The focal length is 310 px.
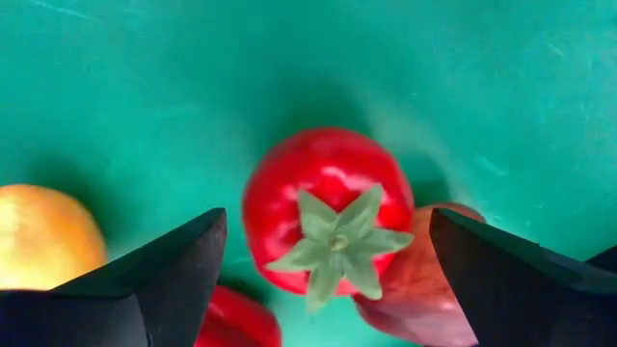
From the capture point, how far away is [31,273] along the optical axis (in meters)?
0.134

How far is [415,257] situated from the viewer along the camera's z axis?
0.137 meters

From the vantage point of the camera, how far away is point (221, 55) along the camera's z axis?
14.4 cm

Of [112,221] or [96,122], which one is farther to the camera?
[112,221]

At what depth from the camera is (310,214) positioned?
0.117 metres

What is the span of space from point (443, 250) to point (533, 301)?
3.3 cm

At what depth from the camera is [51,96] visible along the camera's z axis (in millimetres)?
152

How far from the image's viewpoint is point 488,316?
0.080 m

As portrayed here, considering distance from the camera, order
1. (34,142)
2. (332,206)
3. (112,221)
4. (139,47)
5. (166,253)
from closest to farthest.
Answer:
1. (166,253)
2. (332,206)
3. (139,47)
4. (34,142)
5. (112,221)

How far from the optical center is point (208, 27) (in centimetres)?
13.8

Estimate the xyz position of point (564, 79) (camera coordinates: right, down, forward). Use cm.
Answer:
(12.5, -4.5, 15.1)

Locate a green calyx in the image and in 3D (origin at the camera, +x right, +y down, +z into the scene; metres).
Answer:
(337, 241), at (0.012, 0.027, 0.122)

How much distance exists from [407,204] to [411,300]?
43 millimetres

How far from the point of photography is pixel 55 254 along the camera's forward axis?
5.49 inches

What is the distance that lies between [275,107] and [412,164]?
0.080 m

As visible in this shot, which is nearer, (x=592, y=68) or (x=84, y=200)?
(x=592, y=68)

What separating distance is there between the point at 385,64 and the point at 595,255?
194 millimetres

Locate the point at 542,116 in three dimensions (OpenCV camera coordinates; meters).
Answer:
(0.121, -0.028, 0.160)
